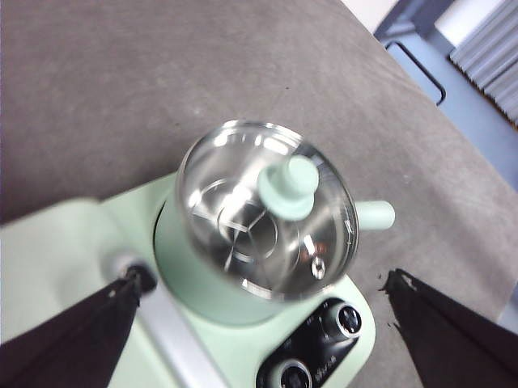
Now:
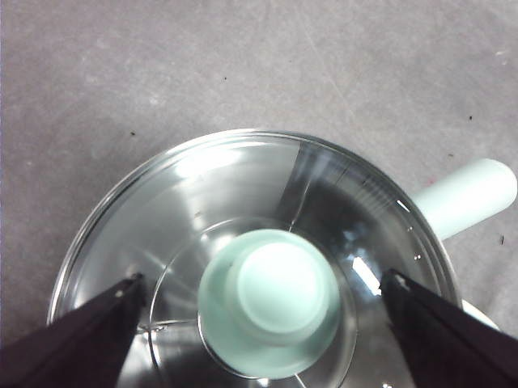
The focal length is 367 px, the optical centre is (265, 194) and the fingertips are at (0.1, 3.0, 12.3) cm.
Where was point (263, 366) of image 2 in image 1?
[287, 211]
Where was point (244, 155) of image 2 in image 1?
[281, 146]
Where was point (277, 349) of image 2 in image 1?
[296, 203]
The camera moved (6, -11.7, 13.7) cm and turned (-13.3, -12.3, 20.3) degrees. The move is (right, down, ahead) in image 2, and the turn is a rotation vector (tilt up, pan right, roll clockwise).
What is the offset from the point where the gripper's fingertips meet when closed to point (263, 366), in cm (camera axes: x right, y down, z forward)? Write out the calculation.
Same point in image 1: (287, 211)
Lens distortion: small
Without the rotation = (287, 211) rotated by (13.3, 12.3, -20.3) degrees = (358, 102)
Disparity in y = 102 - 366 = -264 px
Pixels from centre = 102 - 194 = -92 px
Depth = (focal length · move down - pixels from centre · move ahead) / disparity = (367 · (-11.7) - (-92) · 13.7) / (-264) = (-4293.9 - (-1260.4)) / (-264) = -3033.5 / (-264) = 11.5 cm
Right of the camera = (x - centre x) · depth / focal length = (263 - 265) · 11.5 / 367 = -0.1 cm
Down from the camera = (y - centre y) · depth / focal length = (366 - 194) · 11.5 / 367 = 5.4 cm
Offset = (right, down, depth) - fingertips = (-0.1, 5.4, 11.5) - (0.1, 3.0, 12.3) = (-0.2, 2.4, -0.8) cm
Between the fingers? no
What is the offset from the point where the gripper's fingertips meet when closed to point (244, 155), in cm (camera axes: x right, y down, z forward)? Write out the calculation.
Same point in image 1: (281, 146)
Lens distortion: small
Without the rotation = (281, 146) rotated by (13.3, 12.3, -20.3) degrees = (328, 36)
Disparity in y = 36 - 155 = -119 px
Pixels from centre = 36 - 194 = -158 px
Depth = (focal length · move down - pixels from centre · move ahead) / disparity = (367 · (-11.7) - (-158) · 13.7) / (-119) = (-4293.9 - (-2164.6)) / (-119) = -2129.3 / (-119) = 17.9 cm
Right of the camera = (x - centre x) · depth / focal length = (244 - 265) · 17.9 / 367 = -1.0 cm
Down from the camera = (y - centre y) · depth / focal length = (155 - 194) · 17.9 / 367 = -1.9 cm
Offset = (right, down, depth) - fingertips = (-1.0, -1.9, 17.9) - (0.1, 3.0, 12.3) = (-1.1, -4.9, 5.6) cm
Between the fingers? no
